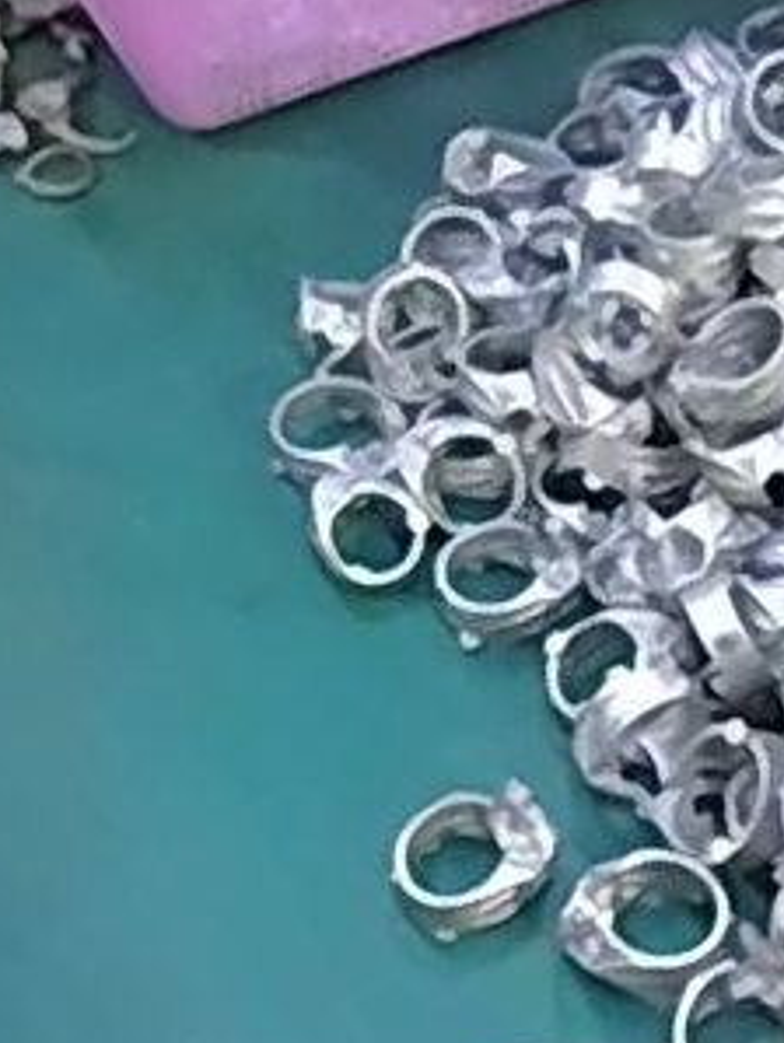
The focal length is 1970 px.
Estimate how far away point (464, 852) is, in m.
0.355
